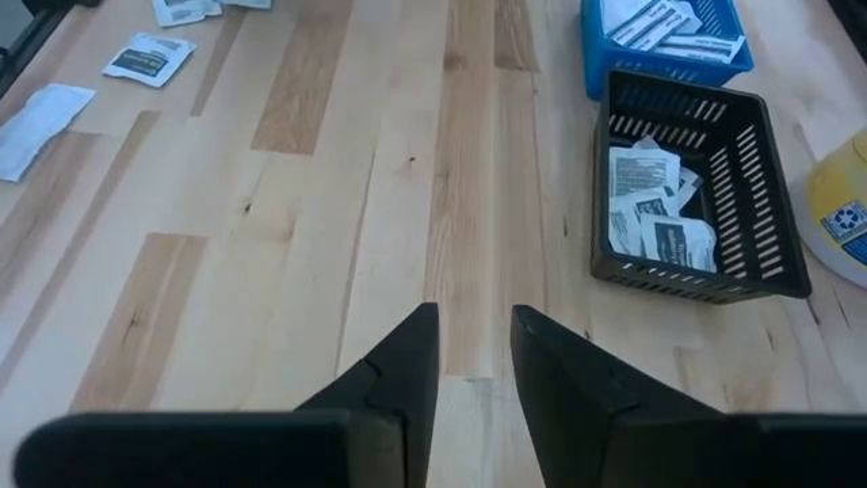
As seen in the picture, which way should the gripper move horizontally to close the gap between itself and the white paper packet at pixel (x=145, y=63)? left
Do the jaws appear to the right of the plain white packet at pixel (x=56, y=103)? yes
Would the fingertips end up short of the plain white packet at pixel (x=56, y=103) if the gripper moved forward exactly 10 cm? yes
